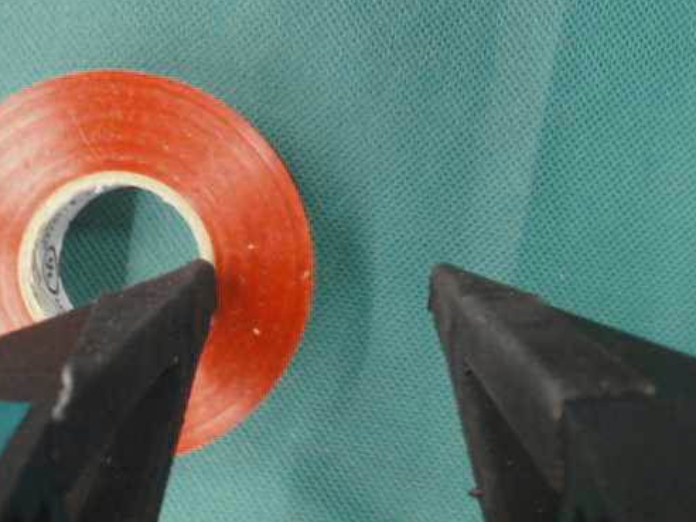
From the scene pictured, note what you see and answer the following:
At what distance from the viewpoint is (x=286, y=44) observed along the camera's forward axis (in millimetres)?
188

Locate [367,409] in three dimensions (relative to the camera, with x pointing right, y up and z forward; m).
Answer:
(0.004, -0.031, 0.193)

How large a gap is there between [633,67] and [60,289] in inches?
4.95

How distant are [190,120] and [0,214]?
0.038 m

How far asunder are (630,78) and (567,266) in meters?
0.041

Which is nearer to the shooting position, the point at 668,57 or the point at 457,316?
the point at 457,316

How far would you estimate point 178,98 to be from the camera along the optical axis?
6.67 inches

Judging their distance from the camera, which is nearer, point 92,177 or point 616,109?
point 92,177

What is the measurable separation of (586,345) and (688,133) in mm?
104

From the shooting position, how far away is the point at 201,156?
170 mm

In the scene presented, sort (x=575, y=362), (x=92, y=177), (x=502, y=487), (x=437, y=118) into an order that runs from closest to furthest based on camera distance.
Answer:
1. (x=575, y=362)
2. (x=502, y=487)
3. (x=92, y=177)
4. (x=437, y=118)

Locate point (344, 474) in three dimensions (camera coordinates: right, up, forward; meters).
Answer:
(-0.001, -0.045, 0.194)

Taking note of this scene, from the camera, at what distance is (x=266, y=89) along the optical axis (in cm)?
18.9

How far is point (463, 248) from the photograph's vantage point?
192 mm

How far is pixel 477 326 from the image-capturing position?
0.125 m

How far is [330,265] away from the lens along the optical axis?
19.1 cm

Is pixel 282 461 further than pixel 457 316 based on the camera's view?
Yes

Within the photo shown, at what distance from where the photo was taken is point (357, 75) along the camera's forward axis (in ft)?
0.621

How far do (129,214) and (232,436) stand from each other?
51 millimetres

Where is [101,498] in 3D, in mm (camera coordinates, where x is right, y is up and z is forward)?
(-32, -31, 118)

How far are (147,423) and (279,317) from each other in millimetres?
49

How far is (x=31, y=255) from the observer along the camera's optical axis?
16.8 cm

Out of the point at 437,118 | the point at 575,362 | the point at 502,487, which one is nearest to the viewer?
the point at 575,362
